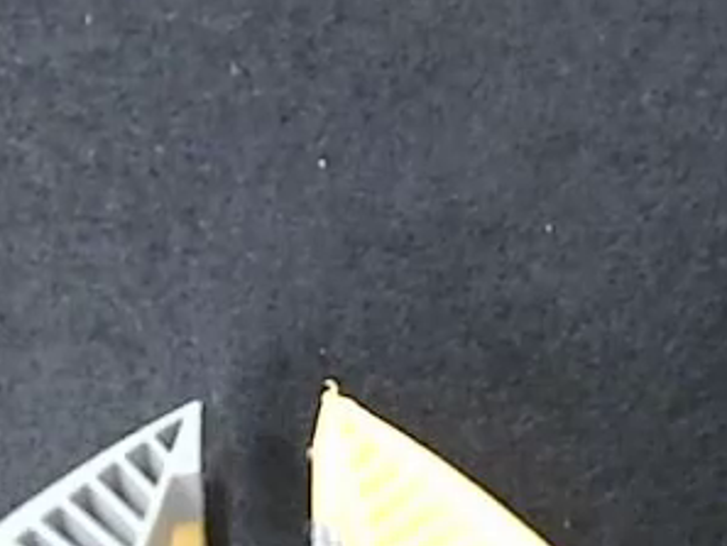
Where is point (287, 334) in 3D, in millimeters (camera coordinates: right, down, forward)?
(-8, 7, 124)

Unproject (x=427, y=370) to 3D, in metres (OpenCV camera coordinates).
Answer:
(0.007, 0.011, 0.123)

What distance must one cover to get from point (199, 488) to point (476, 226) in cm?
4.1

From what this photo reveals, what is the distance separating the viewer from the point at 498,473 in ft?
0.41

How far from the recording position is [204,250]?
12.4 cm

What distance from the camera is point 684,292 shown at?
121 millimetres

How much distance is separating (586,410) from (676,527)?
0.02m

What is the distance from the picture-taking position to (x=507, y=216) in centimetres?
12.1

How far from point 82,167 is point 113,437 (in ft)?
0.10

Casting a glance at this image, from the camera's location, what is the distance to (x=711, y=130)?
119 mm

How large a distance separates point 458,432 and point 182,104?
47 millimetres

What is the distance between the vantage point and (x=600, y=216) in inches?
4.76

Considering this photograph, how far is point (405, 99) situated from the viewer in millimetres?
121

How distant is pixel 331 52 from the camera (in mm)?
121

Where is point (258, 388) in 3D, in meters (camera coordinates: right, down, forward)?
(-0.012, 0.013, 0.125)

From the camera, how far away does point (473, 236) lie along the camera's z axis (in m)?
0.12
